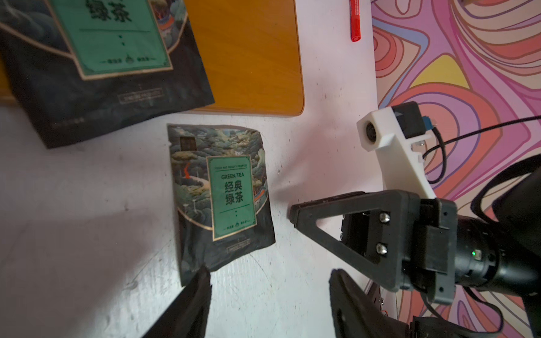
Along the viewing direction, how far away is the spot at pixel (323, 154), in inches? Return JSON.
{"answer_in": 10.5}
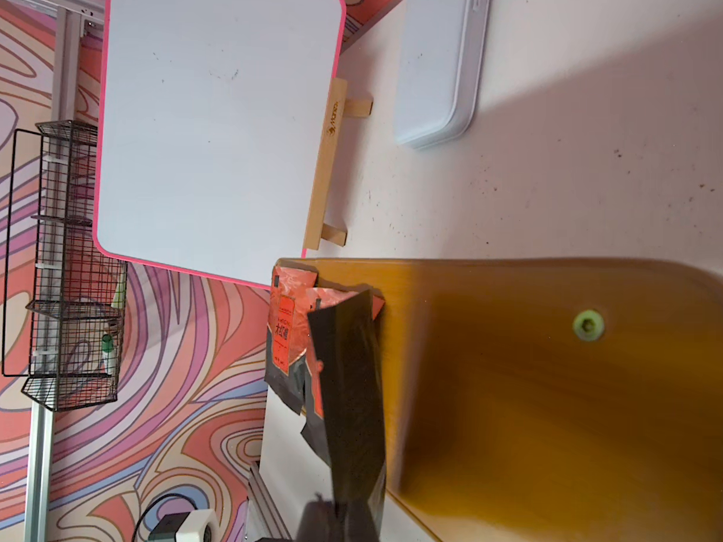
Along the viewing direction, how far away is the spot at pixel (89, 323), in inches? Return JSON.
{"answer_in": 24.6}
